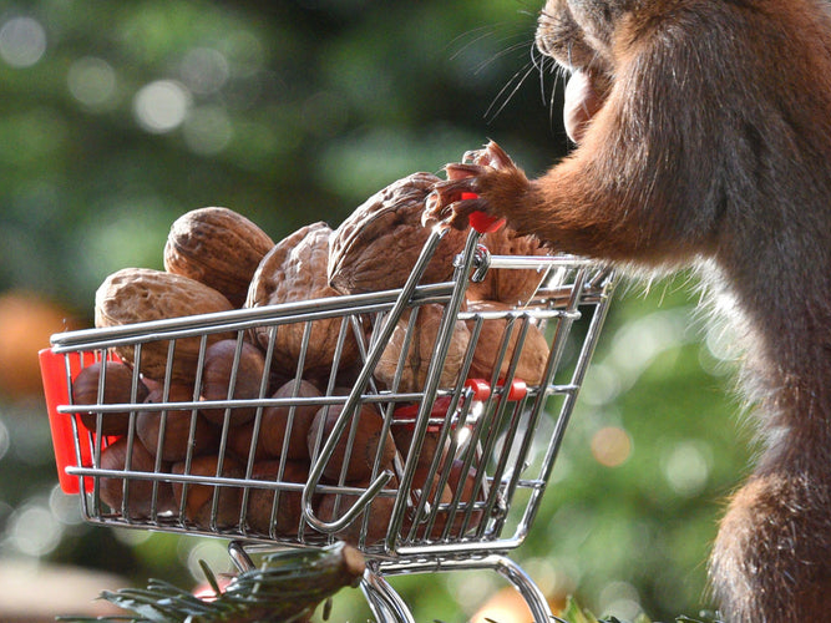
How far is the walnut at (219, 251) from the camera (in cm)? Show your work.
Endpoints: (172, 225), (255, 270)
Actual size: about 2.1 cm
Apparent size = sqrt((255 - 172)^2 + (270 - 225)^2) = 94 px
Focal length: about 8920 px
Distance from the camera = focal length * actual size / apparent size = 8920 * 2.1 / 94 = 199.3 cm
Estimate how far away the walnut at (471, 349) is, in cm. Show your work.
Endpoints: (379, 357), (549, 350)
Actual size: about 3.7 cm
Apparent size = sqrt((549 - 379)^2 + (357 - 350)^2) = 170 px
Distance from the camera = focal length * actual size / apparent size = 8920 * 3.7 / 170 = 194.1 cm
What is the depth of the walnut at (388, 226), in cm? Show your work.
Endpoints: (331, 236), (465, 236)
Actual size: about 2.9 cm
Apparent size = 465 - 331 = 134 px
Distance from the camera = focal length * actual size / apparent size = 8920 * 2.9 / 134 = 193.0 cm
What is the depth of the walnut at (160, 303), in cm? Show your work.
Endpoints: (95, 292), (202, 349)
Actual size: about 2.7 cm
Apparent size = sqrt((202 - 95)^2 + (349 - 292)^2) = 121 px
Distance from the camera = focal length * actual size / apparent size = 8920 * 2.7 / 121 = 199.0 cm
